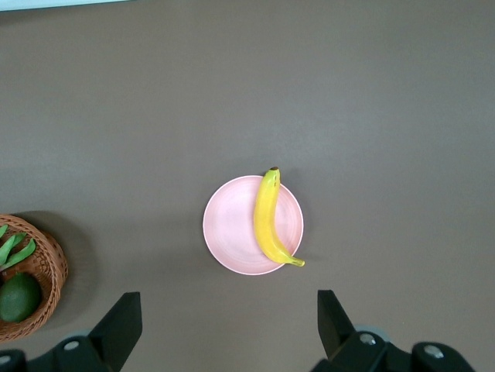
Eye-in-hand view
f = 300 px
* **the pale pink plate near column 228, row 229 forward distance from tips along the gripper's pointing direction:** 43.7 cm.
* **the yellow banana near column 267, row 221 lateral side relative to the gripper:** Right.
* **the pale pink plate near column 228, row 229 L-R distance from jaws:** 2.7 cm left.
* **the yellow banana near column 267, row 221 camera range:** 58.1 cm.
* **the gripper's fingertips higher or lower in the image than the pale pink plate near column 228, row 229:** Lower.
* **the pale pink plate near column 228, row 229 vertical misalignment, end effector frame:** 7.6 cm down.
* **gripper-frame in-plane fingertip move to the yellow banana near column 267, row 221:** 5.0 cm right, 5.4 cm down.
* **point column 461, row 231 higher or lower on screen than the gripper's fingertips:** Higher.
